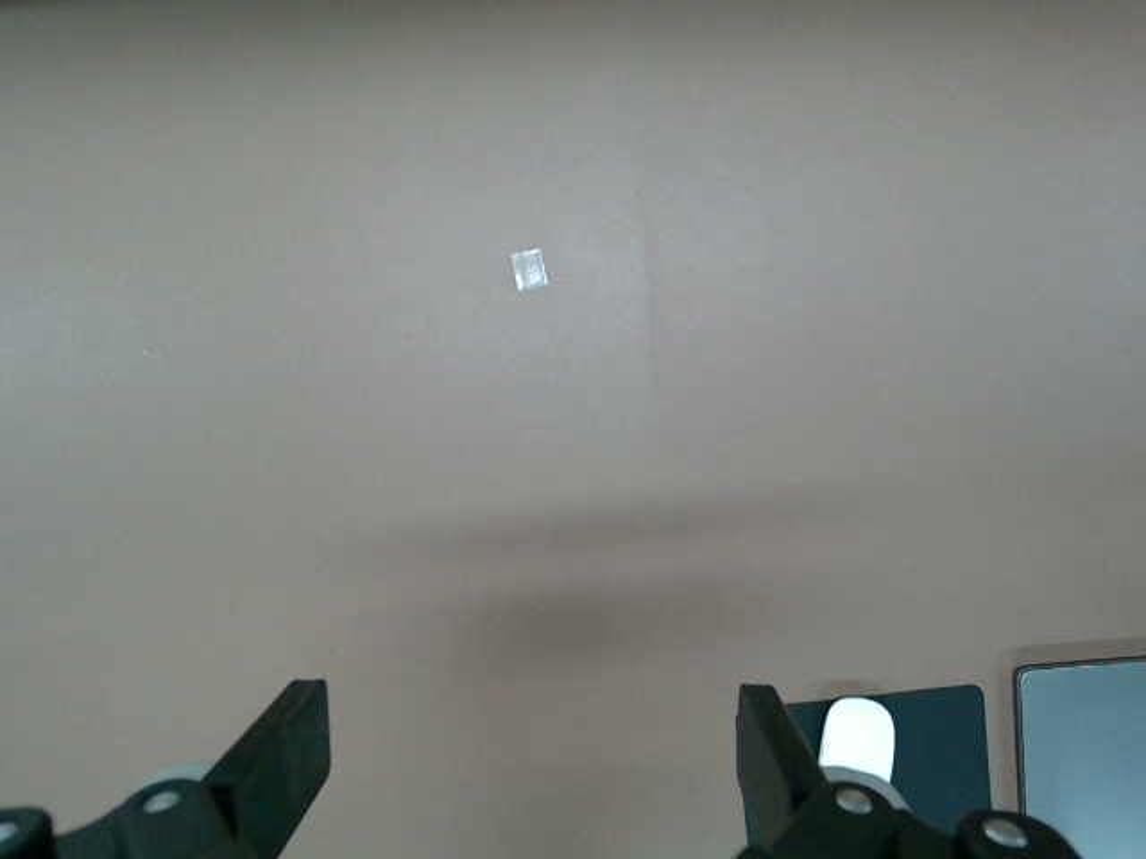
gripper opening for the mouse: 5.7 centimeters
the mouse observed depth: 55.8 centimeters
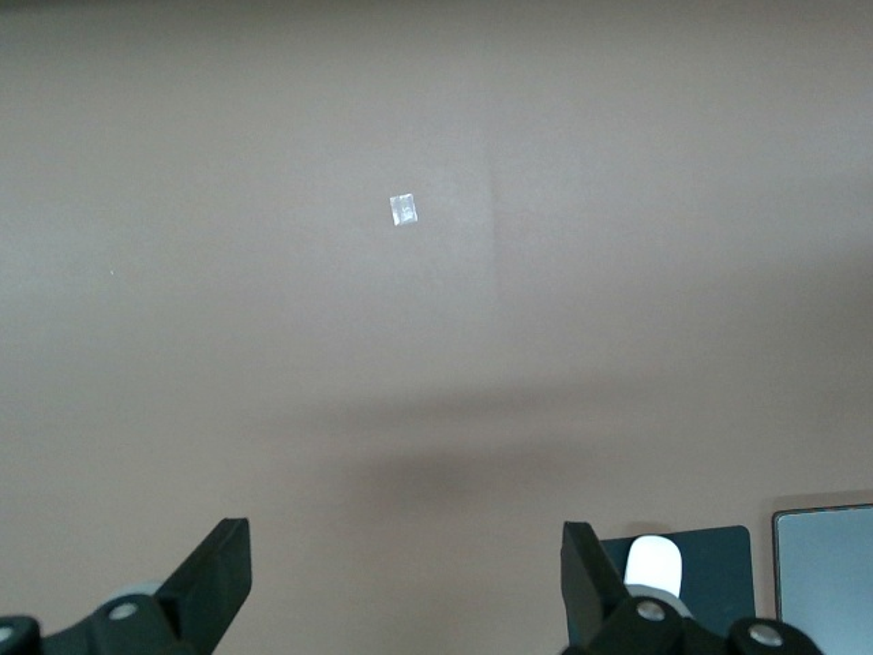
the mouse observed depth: 55.8 centimeters
